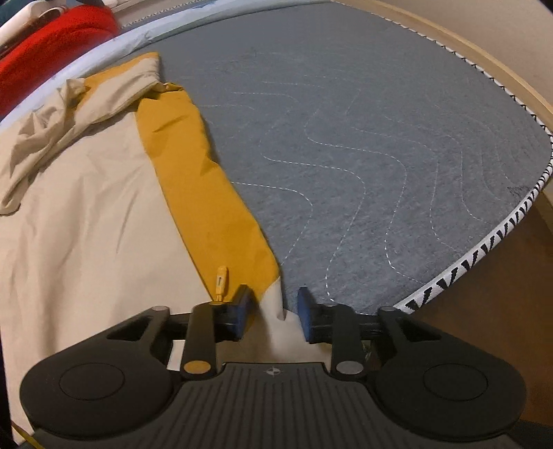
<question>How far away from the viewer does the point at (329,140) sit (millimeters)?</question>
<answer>231 millimeters</answer>
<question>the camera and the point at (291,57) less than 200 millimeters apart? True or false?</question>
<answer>false</answer>
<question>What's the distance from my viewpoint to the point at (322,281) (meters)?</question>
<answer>0.163 meters</answer>
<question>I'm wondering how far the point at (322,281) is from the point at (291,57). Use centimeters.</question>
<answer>36.1 centimeters</answer>
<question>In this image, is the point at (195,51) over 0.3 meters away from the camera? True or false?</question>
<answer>true</answer>
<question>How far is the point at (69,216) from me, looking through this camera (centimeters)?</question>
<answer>19.6 centimeters</answer>
